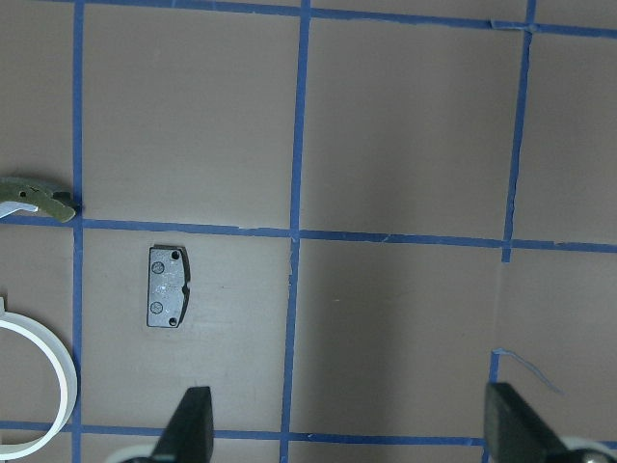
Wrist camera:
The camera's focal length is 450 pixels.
Prompt: depth of pixel [488, 190]
(in centimetres) Digits only.
Response: 50.2

Prompt: Does pixel [583, 136] fall at a range of less than 30 cm from the camera? (yes/no)
Response: No

Prompt: In this picture, how far from the camera is pixel [68, 351] in centimetres? Digits only.
Response: 50.5

